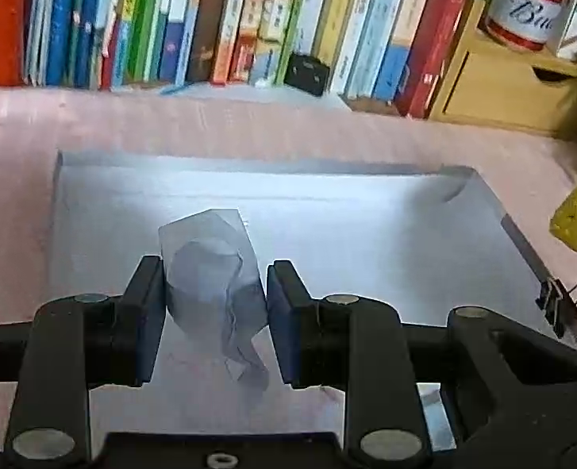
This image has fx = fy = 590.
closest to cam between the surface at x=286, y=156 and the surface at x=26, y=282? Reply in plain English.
Going with the surface at x=26, y=282.
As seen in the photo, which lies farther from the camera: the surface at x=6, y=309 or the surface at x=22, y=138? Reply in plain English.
Farther: the surface at x=22, y=138
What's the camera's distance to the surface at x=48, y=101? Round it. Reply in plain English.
I'd say 41 centimeters.
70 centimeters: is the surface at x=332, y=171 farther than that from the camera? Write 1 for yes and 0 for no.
0
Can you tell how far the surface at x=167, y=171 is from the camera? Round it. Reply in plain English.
Roughly 36 centimeters from the viewpoint.
